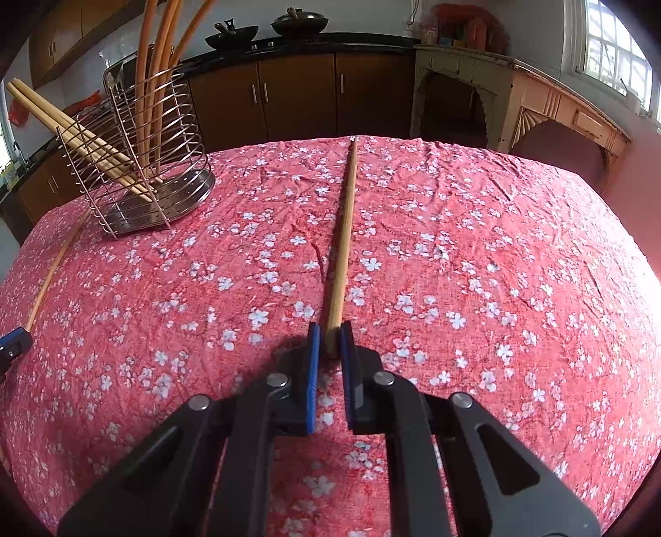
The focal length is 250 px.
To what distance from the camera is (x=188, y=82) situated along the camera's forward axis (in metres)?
0.89

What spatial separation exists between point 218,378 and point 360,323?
82 mm

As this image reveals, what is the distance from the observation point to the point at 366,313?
13.9 centimetres

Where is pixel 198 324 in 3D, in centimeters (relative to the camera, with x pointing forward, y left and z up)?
(13.5, 7.9, -3.3)

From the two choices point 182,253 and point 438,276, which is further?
point 182,253

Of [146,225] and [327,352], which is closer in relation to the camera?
[327,352]

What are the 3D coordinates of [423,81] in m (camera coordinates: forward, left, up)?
(0.902, -0.446, 0.891)

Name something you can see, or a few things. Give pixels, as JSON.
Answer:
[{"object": "holder", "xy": [145, 165]}, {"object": "pale side table", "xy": [537, 95]}]

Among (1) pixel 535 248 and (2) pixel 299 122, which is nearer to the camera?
(1) pixel 535 248

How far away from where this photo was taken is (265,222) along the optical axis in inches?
7.57

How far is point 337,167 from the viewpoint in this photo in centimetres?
24.8

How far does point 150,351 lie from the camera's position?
122 mm

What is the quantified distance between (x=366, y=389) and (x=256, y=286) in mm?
99

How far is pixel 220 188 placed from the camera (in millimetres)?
228

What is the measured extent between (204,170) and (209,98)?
47.27 inches

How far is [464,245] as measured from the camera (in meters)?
0.17

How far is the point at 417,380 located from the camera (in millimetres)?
113

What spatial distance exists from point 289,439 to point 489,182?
308 millimetres
